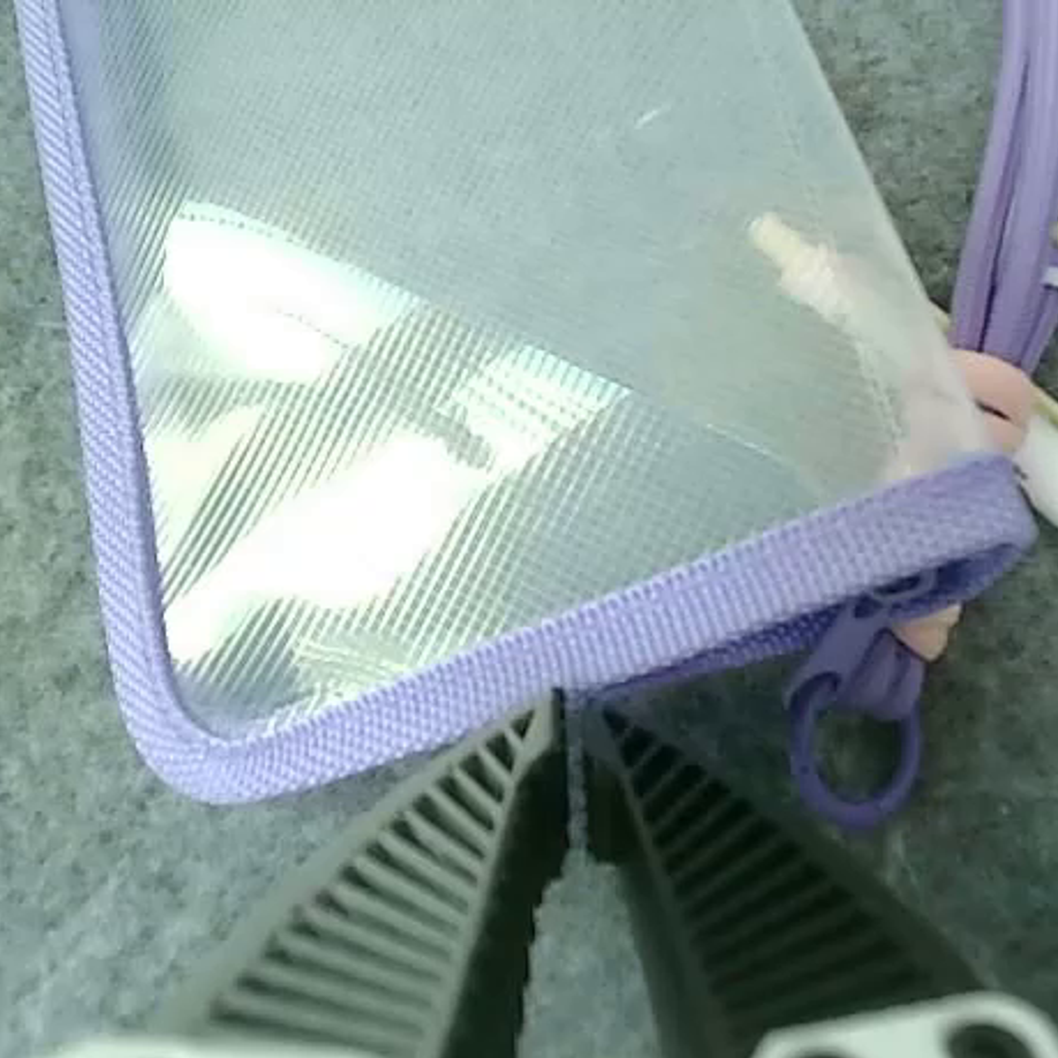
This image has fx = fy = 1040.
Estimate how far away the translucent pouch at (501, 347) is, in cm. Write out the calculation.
Real span ~ 13.7 cm
Edges: (79, 408), (918, 287)
Span in pixels = sqrt((918 - 79)**2 + (408 - 287)**2) = 848 px
Depth = focal length * real span / span in pixels = 1040 * 13.7 / 848 = 16.8 cm
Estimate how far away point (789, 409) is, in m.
0.16
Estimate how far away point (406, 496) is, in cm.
16.2
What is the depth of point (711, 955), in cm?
8.7
